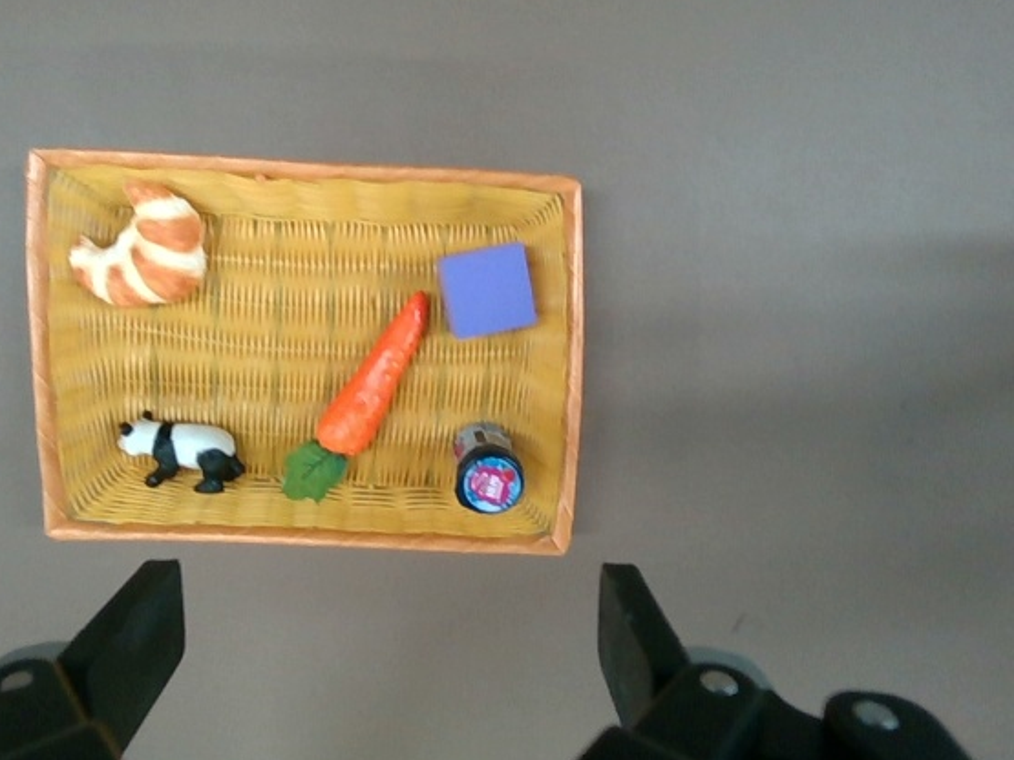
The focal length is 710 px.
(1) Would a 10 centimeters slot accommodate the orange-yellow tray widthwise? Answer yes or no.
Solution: no
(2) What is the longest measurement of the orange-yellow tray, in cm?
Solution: My estimate is 39.8 centimeters.
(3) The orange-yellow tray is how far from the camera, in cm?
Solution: The orange-yellow tray sits about 53.1 centimeters away.
